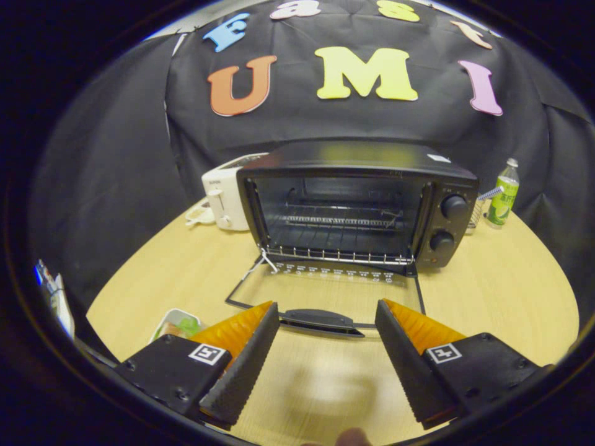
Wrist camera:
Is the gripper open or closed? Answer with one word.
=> Open
For this image, determine the depth of the white appliance located at [224, 199]. Roughly is fine. Say it as you would aloud.
=> Thirty-nine centimetres
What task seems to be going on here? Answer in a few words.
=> Opening or closing a toaster oven
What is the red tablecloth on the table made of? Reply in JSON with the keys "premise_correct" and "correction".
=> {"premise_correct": false, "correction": "There is no red tablecloth; the table has a bare, light wood-coloured top."}
